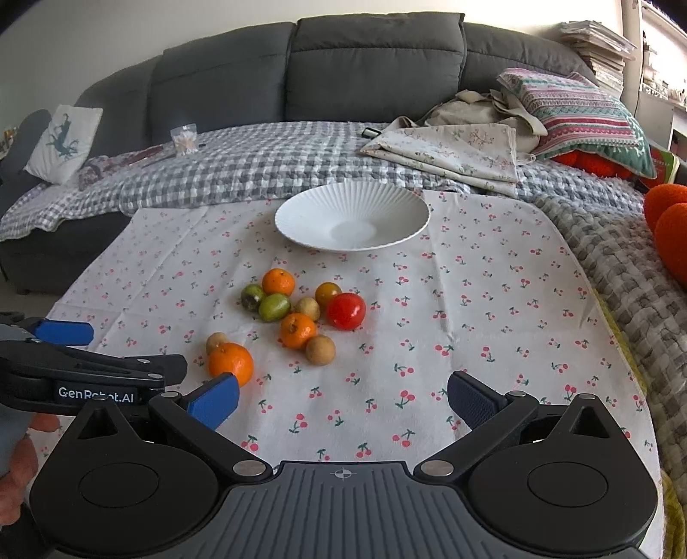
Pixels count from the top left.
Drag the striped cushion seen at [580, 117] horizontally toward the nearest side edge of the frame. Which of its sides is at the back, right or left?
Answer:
left
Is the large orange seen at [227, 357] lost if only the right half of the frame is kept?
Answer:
yes
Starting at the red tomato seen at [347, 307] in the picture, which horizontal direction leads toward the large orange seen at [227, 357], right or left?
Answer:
left
